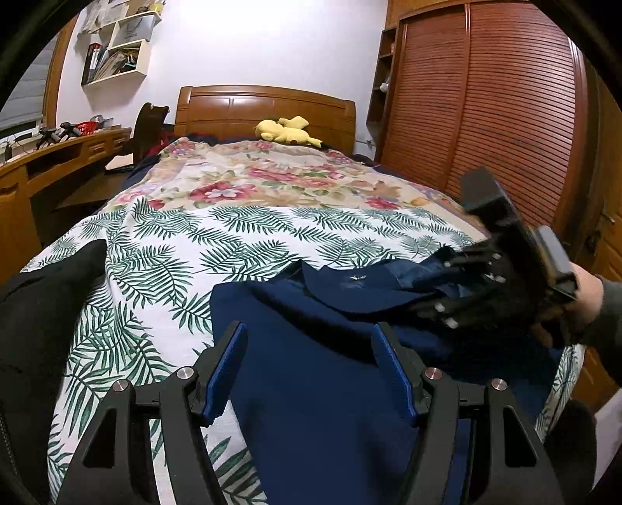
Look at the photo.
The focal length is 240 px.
If you stretched a string from the surface at (347, 133) straight to the surface at (470, 402), how long would it be? -> Close to 2.02 metres.
Estimate the depth separation of the surface at (347, 133) relative to the surface at (470, 402). -> by 1.69 metres
The surface at (237, 78) and the surface at (434, 112): distance? -> The distance is about 1.37 metres.
